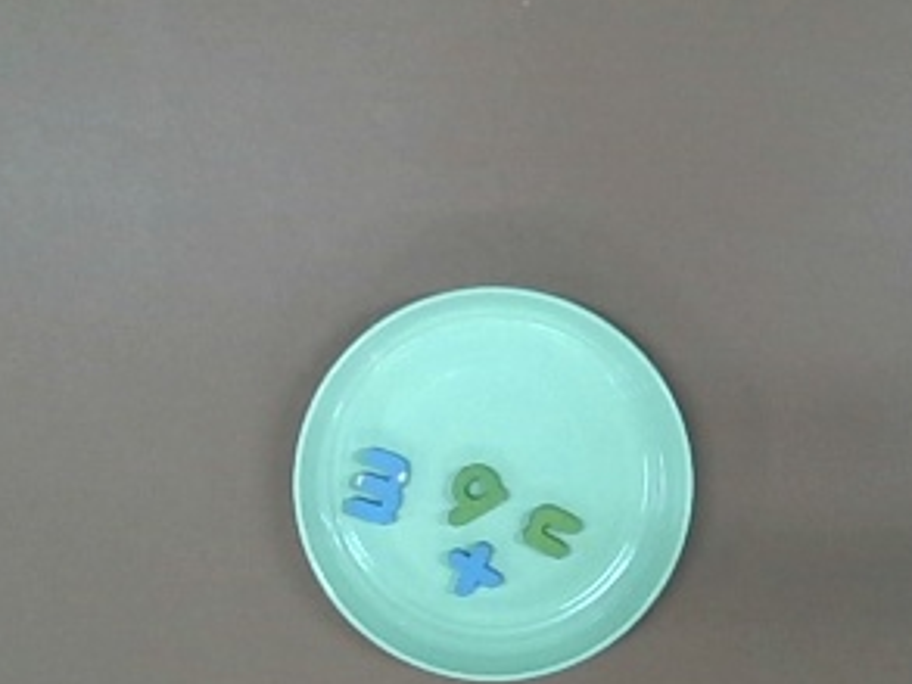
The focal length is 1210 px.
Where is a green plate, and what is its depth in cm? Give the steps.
Position in the image: (493, 449)
Edges: (294, 485), (692, 485)
Span in the image = 692 - 294 = 398 px
Physical span ~ 20.1 cm
Depth = focal length * physical span / span in the image = 1210 * 20.1 / 398 = 61.1 cm
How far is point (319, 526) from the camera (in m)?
0.616
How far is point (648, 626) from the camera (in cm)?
63.6
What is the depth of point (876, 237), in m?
0.625
